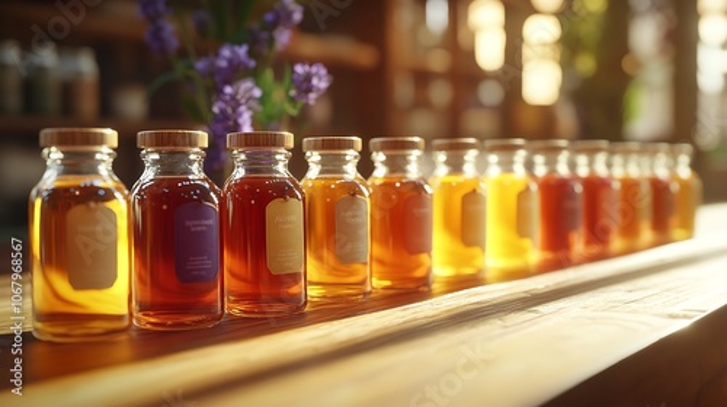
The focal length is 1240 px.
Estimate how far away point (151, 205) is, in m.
0.669
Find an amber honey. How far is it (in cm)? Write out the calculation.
Location: (79, 240)
Endpoints: (79, 130), (79, 340)
Apparent size = 340 - 130 = 210 px
True size ~ 11.1 cm
Depth = focal length * true size / apparent size = 1240 * 11.1 / 210 = 65.5 cm
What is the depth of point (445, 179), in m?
0.877
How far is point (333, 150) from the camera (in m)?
0.754
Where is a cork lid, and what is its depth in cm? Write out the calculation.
Location: (79, 137)
Endpoints: (41, 137), (118, 137)
Apparent size = 118 - 41 = 77 px
True size ~ 4.0 cm
Depth = focal length * true size / apparent size = 1240 * 4.0 / 77 = 64.4 cm
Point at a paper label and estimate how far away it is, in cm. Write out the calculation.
Location: (90, 246)
Endpoints: (89, 204), (92, 288)
Apparent size = sqrt((92 - 89)**2 + (288 - 204)**2) = 84 px
True size ~ 4.4 cm
Depth = focal length * true size / apparent size = 1240 * 4.4 / 84 = 65.0 cm
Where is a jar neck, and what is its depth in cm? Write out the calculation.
Location: (80, 160)
Endpoints: (44, 157), (112, 162)
Apparent size = sqrt((112 - 44)**2 + (162 - 157)**2) = 68 px
True size ~ 3.6 cm
Depth = focal length * true size / apparent size = 1240 * 3.6 / 68 = 65.6 cm
